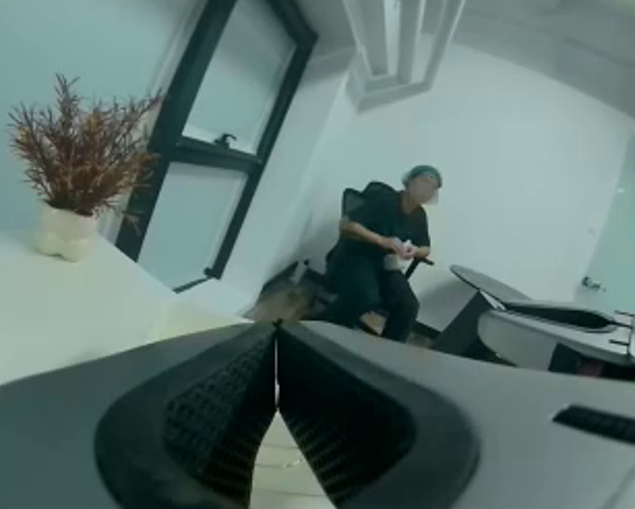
Q1. Given pixel column 342, row 274 and pixel column 464, row 61, return the one closer to the camera.
(A) pixel column 342, row 274
(B) pixel column 464, row 61
A1. A

Q2. Give me the range from the camera to pixel column 503, row 42.
(A) 1.01 m
(B) 2.16 m
A2. B

Q3. Given 1.3 m, is pixel column 456, row 286 nearer the camera than that?
(A) No
(B) Yes
A3. A

Q4. Out of pixel column 21, row 15 and pixel column 50, row 348, which is closer in?
(A) pixel column 50, row 348
(B) pixel column 21, row 15
A4. A

Q5. How far does pixel column 40, row 9 lie from the point of view of this shot?
(A) 0.08 m
(B) 0.18 m
(C) 0.40 m
A5. C

Q6. Tell me the distance between pixel column 21, row 15 and pixel column 342, row 274.
(A) 4.03 m
(B) 18.60 m
(C) 1.88 m
(D) 8.66 m
A6. C

